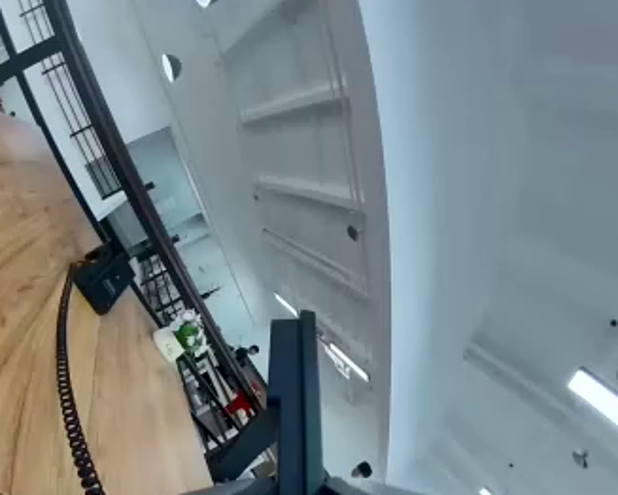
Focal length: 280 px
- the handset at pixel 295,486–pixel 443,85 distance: 2.11 m
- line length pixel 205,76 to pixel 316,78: 2.36 m
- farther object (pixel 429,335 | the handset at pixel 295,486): Pixel 429,335
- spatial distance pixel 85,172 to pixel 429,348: 5.56 m
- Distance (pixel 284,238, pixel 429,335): 3.55 m
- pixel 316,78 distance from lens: 3.57 m
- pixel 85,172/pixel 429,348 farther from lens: Pixel 85,172
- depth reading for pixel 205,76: 4.74 m
